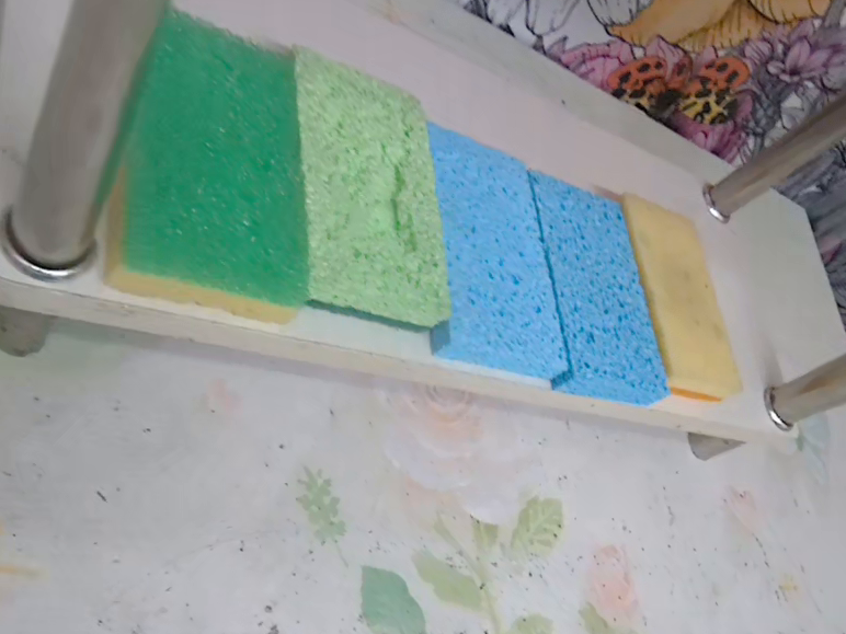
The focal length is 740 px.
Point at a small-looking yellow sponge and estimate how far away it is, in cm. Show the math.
Location: (702, 372)
Opposite edges: (656, 206), (710, 399)
Apparent size = √((710 - 656)² + (399 - 206)²) = 200 px
Physical size ≈ 11.8 cm
Distance from the camera = focal length · physical size / apparent size = 740 · 11.8 / 200 = 43.7 cm
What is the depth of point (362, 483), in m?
0.370
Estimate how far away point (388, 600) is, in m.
0.355
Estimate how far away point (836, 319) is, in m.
0.793
